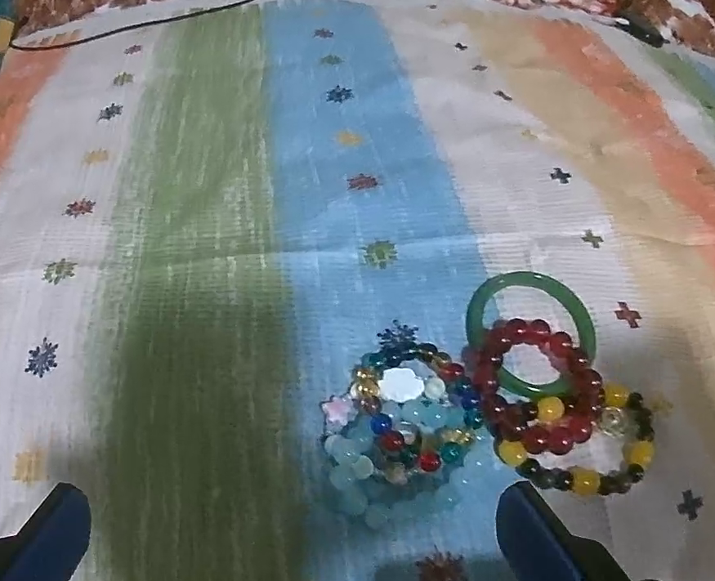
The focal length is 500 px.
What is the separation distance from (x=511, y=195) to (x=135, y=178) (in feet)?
0.830

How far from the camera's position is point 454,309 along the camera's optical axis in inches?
10.50

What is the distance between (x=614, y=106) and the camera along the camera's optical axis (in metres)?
0.432

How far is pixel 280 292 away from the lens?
0.871 ft

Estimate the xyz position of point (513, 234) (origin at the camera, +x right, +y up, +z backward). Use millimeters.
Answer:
(97, 36, -302)

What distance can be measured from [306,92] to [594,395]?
30.7 centimetres

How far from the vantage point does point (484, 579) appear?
0.183 metres

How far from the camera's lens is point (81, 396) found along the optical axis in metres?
0.214

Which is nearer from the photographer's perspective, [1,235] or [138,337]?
[138,337]

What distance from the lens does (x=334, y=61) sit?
42.3 cm

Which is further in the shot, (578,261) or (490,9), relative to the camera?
(490,9)

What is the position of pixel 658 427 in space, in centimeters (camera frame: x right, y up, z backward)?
(16.5, -6.8, -23.0)

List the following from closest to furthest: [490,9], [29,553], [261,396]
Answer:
[29,553] < [261,396] < [490,9]

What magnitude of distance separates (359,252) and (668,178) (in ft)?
0.959

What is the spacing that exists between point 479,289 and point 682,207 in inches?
8.75

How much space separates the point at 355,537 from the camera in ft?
0.625

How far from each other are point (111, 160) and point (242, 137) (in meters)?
0.097

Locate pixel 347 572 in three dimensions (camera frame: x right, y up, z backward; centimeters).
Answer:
(-0.1, -11.3, -18.0)

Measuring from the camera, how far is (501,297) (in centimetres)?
27.2

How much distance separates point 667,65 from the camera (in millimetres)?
545

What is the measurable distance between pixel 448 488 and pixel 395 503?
2.5 centimetres

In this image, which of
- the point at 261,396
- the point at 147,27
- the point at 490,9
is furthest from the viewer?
the point at 490,9

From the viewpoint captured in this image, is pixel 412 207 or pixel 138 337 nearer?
pixel 138 337
